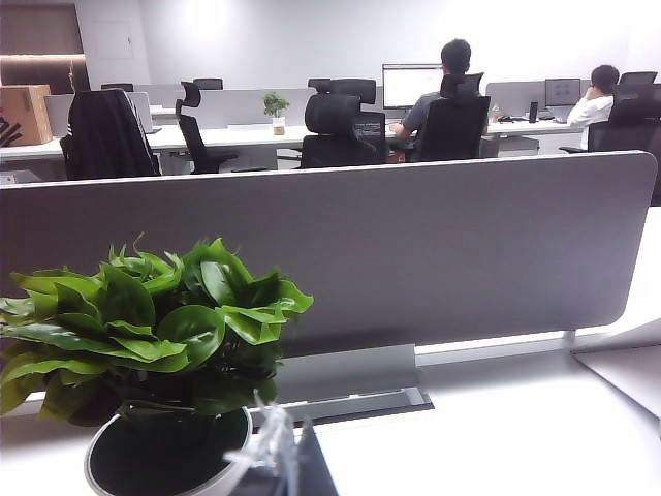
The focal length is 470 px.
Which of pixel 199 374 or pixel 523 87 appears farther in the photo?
pixel 523 87

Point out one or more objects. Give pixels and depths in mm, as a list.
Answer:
- potted plant [156, 320]: 381 mm

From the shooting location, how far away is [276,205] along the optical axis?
68.8cm

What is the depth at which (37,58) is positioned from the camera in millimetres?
4971

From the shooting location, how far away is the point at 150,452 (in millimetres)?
476

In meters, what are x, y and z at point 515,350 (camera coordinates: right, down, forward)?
(0.317, 0.182, 0.845)

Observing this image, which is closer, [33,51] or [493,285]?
[493,285]

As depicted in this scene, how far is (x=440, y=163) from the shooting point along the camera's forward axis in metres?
0.710

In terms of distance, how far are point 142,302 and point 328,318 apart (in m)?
0.431

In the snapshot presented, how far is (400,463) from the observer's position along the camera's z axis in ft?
2.012

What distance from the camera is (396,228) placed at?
2.409ft

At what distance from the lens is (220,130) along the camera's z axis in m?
4.060

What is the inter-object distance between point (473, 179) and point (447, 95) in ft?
10.417

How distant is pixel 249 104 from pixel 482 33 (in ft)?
8.947

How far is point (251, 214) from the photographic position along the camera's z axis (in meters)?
0.688

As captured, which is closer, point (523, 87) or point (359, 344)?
point (359, 344)

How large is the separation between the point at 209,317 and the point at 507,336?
0.637 meters

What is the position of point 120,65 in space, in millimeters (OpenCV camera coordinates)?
(-2410, -2021, 5188)
